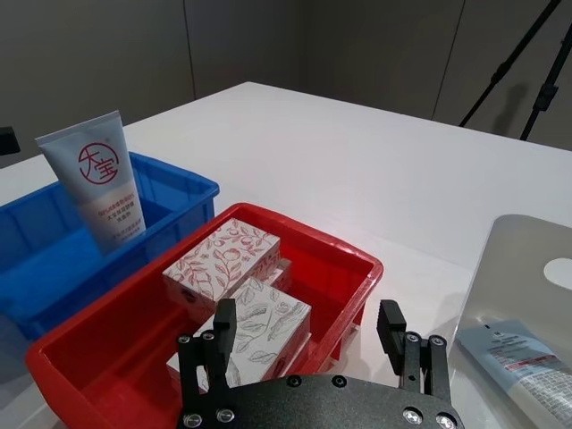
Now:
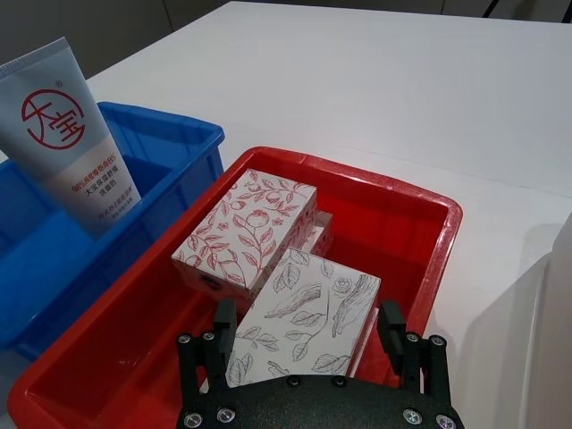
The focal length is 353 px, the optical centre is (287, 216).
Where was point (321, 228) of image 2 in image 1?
[281, 270]
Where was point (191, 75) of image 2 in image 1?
[203, 138]
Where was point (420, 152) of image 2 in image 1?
[377, 225]
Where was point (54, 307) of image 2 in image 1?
[68, 297]
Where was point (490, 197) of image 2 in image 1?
[425, 266]
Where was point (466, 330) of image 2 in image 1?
[382, 365]
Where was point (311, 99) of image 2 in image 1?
[297, 171]
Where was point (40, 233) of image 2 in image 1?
[55, 248]
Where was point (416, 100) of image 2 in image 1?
[382, 183]
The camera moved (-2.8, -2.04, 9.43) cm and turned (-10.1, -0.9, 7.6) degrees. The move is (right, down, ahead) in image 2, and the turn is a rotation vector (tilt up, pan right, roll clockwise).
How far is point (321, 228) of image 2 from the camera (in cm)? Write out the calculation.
In image 1: (281, 270)
Lens distortion: small
With the camera's turn undone = (281, 270) rotated by (10.1, 0.9, -7.6) degrees = (290, 207)
Parallax in x = 290 - 321 = -31 px
Pixels from centre = 290 - 287 = 3 px
Depth = (focal length * move right - pixels from centre * move ahead) / parallax = (353 * (-2.8) - 3 * 9.43) / (-31) = (-988.4 - 28.29) / (-31) = -1016.69 / (-31) = 32.8 cm
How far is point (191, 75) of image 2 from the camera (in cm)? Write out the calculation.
In image 1: (203, 138)
Lens distortion: small
With the camera's turn undone = (203, 138) rotated by (10.1, 0.9, -7.6) degrees = (190, 82)
Parallax in y = 82 - 75 = 7 px, too small to triangulate
Depth by eye ≈ 65.9 cm
